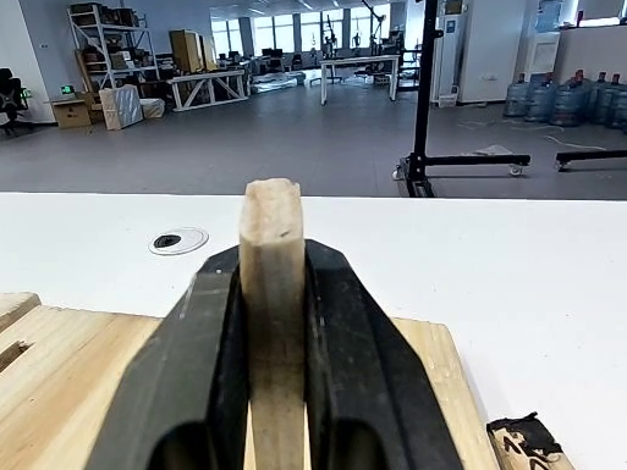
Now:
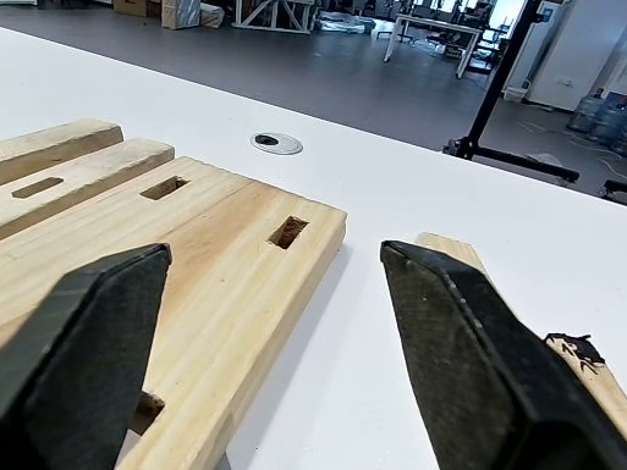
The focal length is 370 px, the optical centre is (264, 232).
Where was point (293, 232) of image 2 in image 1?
hidden
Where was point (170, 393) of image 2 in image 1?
out of view
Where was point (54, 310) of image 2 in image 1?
on the gripper
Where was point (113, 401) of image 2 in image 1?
on the gripper
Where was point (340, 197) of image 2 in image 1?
hidden
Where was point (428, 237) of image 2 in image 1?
hidden
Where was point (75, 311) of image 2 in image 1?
on the gripper
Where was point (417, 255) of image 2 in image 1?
on the gripper
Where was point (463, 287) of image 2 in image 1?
on the gripper
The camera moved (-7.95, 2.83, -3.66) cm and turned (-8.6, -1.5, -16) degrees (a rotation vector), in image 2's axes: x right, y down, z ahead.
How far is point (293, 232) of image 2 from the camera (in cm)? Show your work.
In image 1: hidden, so can't triangulate
Depth by eye ≈ 22.2 cm
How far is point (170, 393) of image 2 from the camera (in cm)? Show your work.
In image 1: out of view, so can't triangulate
Depth by eye ≈ 12.7 cm
